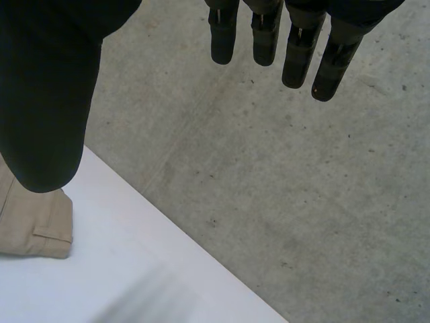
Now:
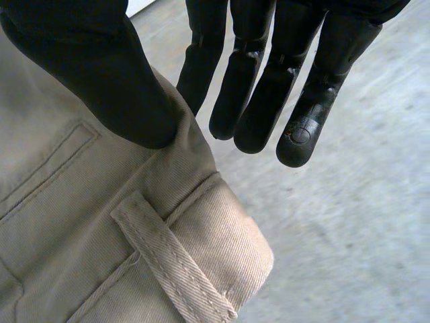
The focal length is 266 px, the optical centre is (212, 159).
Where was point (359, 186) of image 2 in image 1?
[404, 22]
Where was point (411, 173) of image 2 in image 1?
out of view
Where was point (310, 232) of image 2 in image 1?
[359, 88]
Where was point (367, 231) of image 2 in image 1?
[421, 66]
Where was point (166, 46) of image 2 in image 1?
out of view
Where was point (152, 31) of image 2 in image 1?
out of view
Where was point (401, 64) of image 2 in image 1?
out of view
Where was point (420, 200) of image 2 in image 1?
out of view
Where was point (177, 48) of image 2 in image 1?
out of view
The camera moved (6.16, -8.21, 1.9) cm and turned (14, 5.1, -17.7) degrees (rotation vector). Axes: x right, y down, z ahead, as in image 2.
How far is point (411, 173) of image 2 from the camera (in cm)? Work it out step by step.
In image 1: out of view, so can't triangulate
Depth by eye ≈ 62.6 cm
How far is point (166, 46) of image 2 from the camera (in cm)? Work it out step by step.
In image 1: out of view, so can't triangulate
Depth by eye ≈ 83.2 cm
